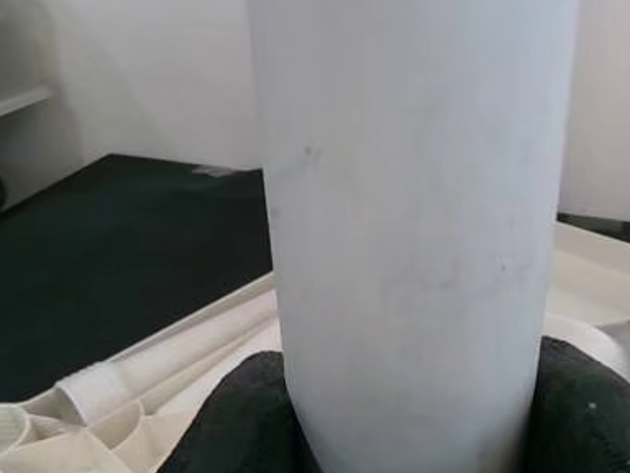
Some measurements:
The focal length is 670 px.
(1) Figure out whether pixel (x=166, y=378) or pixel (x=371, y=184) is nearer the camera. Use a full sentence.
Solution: Between pixel (x=371, y=184) and pixel (x=166, y=378), the one more in the foreground is pixel (x=371, y=184).
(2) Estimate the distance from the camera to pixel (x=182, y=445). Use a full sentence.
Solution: Looking through the camera, pixel (x=182, y=445) is about 0.073 meters away.
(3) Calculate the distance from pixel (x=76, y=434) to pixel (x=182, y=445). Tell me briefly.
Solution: Straight-line distance, pixel (x=76, y=434) to pixel (x=182, y=445): 0.374 meters.
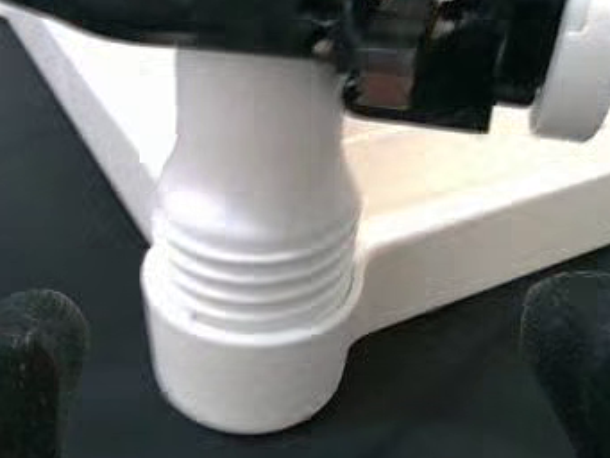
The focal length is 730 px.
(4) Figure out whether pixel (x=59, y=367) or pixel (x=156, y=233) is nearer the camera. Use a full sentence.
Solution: Between pixel (x=156, y=233) and pixel (x=59, y=367), the one more in the foreground is pixel (x=59, y=367).
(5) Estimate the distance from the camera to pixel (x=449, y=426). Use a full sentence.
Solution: Looking through the camera, pixel (x=449, y=426) is about 0.206 meters away.
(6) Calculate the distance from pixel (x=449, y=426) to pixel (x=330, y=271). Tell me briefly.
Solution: Straight-line distance, pixel (x=449, y=426) to pixel (x=330, y=271): 0.063 meters.
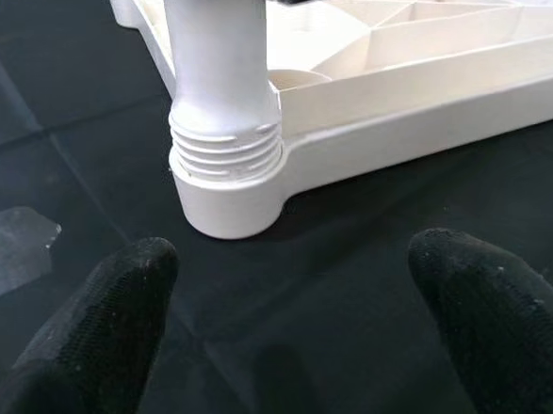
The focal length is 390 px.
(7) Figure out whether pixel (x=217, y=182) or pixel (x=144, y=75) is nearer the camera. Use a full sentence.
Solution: Between pixel (x=144, y=75) and pixel (x=217, y=182), the one more in the foreground is pixel (x=217, y=182).
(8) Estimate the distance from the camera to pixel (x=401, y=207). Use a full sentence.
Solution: Looking through the camera, pixel (x=401, y=207) is about 0.223 meters away.
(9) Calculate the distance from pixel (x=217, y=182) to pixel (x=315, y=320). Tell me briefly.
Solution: Straight-line distance, pixel (x=217, y=182) to pixel (x=315, y=320): 0.074 meters.
